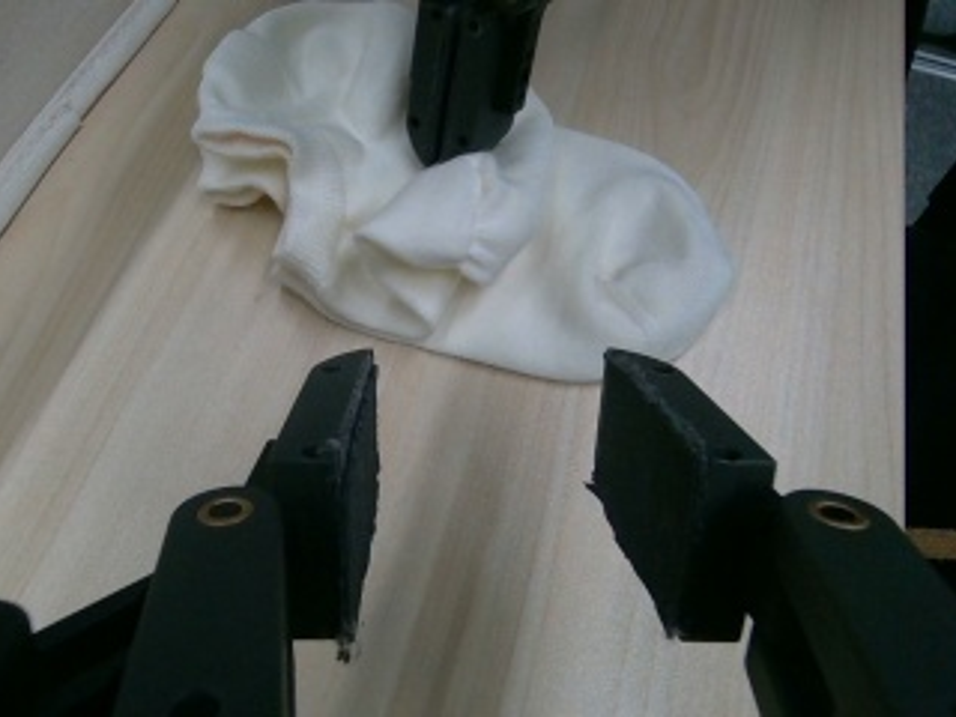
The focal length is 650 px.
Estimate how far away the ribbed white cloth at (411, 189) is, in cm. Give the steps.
True span ~ 15.3 cm
Edges: (208, 66), (680, 352)
Span in the image = sqrt((680 - 208)**2 + (352 - 66)**2) = 552 px
Depth = focal length * true span / span in the image = 650 * 15.3 / 552 = 18.0 cm
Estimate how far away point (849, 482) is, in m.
0.160
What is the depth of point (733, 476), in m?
0.071
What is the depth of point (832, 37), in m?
0.227
